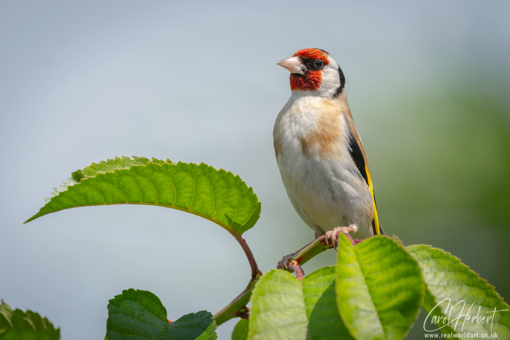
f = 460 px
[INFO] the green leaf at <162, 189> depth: 0.22 metres
